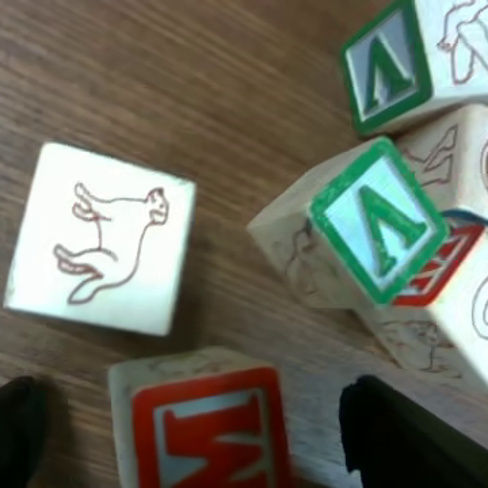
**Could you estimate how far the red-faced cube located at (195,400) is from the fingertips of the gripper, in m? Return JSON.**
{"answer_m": 0.014}

